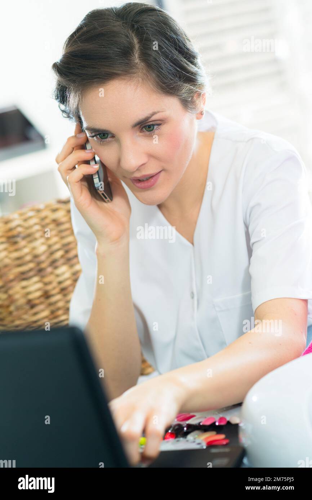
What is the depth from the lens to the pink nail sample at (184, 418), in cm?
117.3
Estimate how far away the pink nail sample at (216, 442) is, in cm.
107.9
